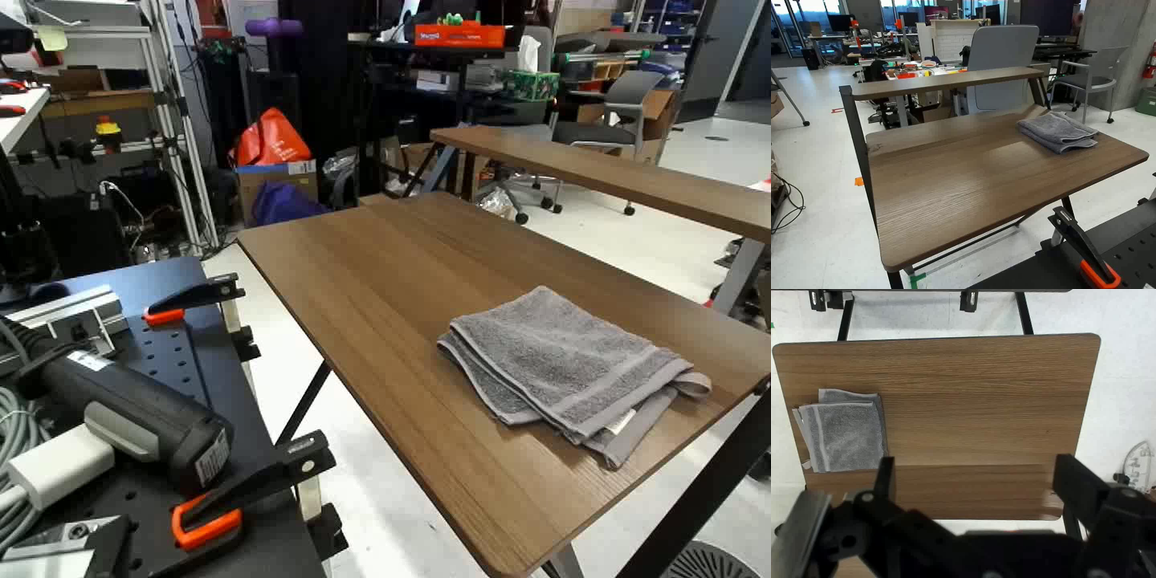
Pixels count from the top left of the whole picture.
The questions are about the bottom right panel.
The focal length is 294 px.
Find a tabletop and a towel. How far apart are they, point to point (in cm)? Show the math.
Tabletop: pixel (982, 401), depth ≈ 59.2 cm
Towel: pixel (850, 435), depth ≈ 60.3 cm
Gap across the image ≈ 27.8 cm
Depth gap = 60.3 - 59.2 = 1.1 cm
Straight-line distance = √(gap across the image² + depth gap²) = √(27.8² + 1.1²) = 27.8 cm
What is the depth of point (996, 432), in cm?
62.9
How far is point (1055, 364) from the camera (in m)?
0.548
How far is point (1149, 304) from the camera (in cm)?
106.7
